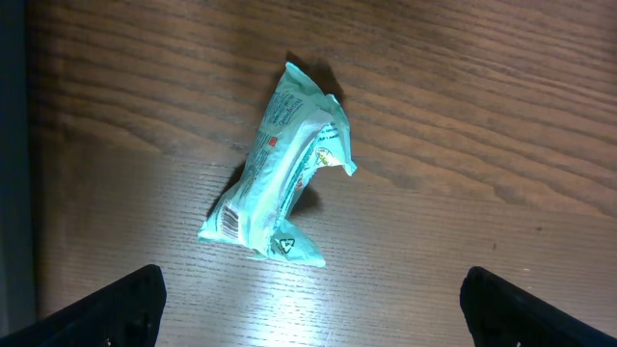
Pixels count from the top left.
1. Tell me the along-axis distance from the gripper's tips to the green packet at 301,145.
8.7 cm.
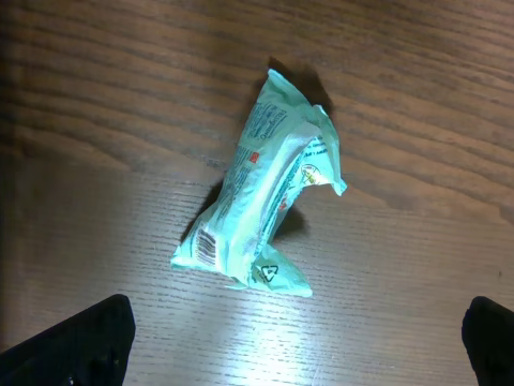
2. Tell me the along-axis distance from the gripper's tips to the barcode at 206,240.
8.1 cm.
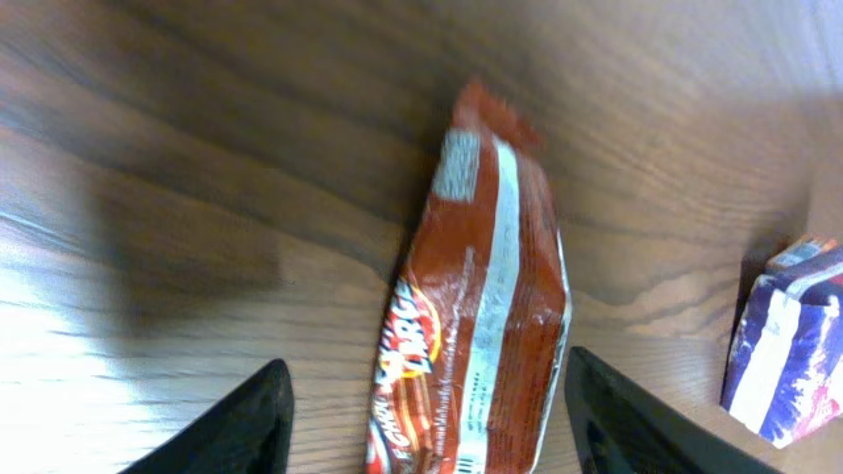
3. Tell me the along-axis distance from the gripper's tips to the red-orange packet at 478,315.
3.0 cm.
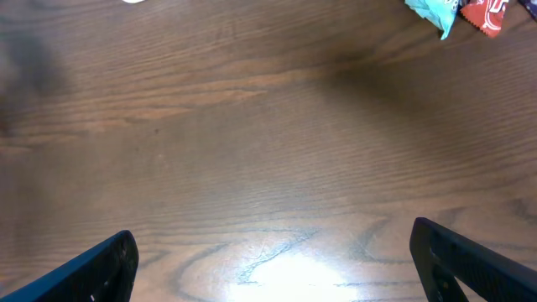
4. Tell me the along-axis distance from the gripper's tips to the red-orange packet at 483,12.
24.6 cm.
